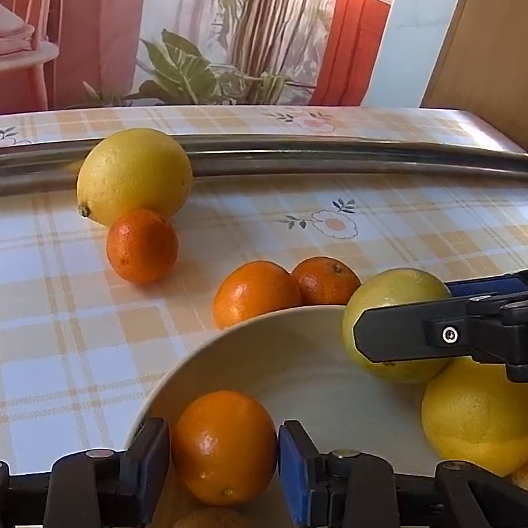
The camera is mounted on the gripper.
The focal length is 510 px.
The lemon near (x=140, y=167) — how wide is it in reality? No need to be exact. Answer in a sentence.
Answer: I'd say 59 mm.
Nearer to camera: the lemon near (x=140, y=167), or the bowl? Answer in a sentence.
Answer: The closer one is the bowl.
